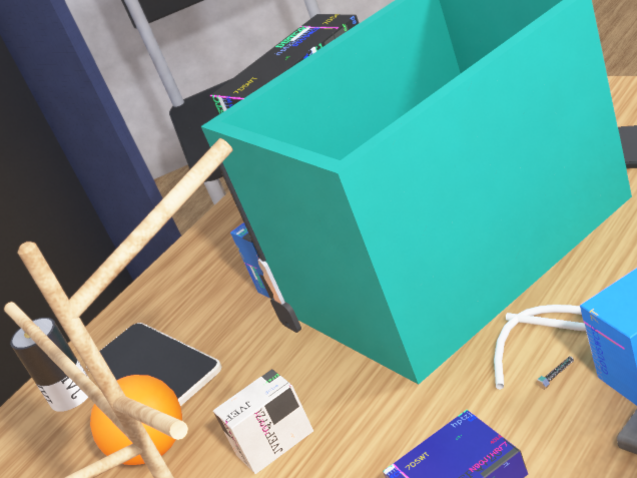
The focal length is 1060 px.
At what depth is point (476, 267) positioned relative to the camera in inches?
35.87

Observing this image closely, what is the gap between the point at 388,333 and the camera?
892 millimetres

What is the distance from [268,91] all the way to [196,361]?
270mm

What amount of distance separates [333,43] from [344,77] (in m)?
0.034

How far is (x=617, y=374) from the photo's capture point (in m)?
0.802

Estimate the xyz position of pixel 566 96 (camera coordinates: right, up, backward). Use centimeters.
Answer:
(21.9, 12.6, -92.5)

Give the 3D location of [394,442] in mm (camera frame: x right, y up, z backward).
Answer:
(62, -166, -859)

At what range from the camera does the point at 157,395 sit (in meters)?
0.916

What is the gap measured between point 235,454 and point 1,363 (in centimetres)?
167.9

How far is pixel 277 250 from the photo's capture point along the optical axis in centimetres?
97.4

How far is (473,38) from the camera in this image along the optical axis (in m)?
1.049

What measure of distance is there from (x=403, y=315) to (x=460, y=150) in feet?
0.470

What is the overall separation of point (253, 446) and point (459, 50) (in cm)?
46.2

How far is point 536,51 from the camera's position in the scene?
0.887m

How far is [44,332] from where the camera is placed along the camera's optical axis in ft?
2.425

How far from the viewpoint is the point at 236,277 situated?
1143 millimetres

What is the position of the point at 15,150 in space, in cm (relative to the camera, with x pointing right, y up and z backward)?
(-68.6, 20.0, -242.3)
